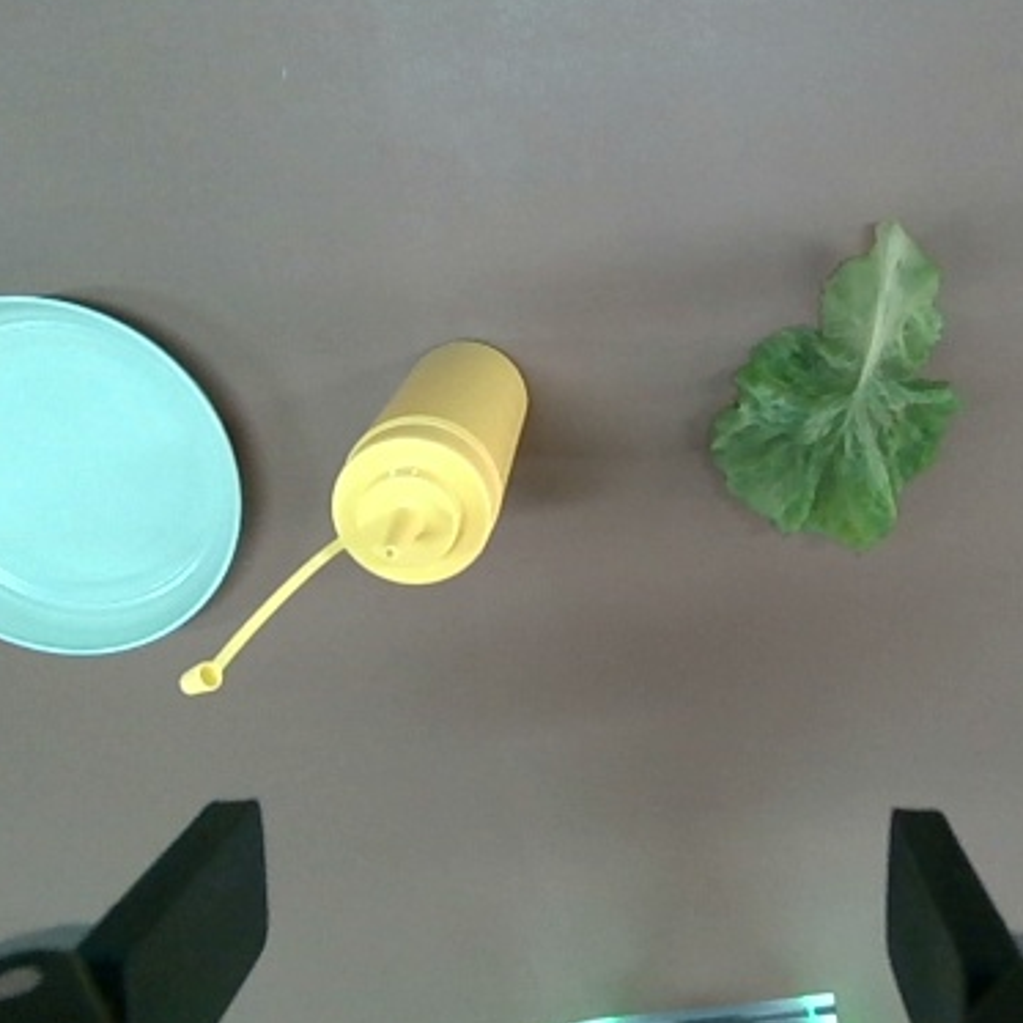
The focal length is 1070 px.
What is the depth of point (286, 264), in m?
0.54
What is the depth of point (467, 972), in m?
0.68
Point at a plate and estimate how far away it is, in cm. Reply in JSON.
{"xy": [50, 478], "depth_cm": 56.8}
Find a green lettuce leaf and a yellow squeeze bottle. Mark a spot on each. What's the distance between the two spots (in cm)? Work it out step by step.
Green lettuce leaf: at (835, 418), depth ~ 55.1 cm
Yellow squeeze bottle: at (420, 484), depth ~ 39.7 cm
Offset in the image plane ~ 18.3 cm
Depth offset = 55.1 - 39.7 = 15.4 cm
Straight-line distance = sqrt(offset in the image plane**2 + depth offset**2) = sqrt(18.3**2 + 15.4**2) = 23.9 cm
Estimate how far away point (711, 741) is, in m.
0.63
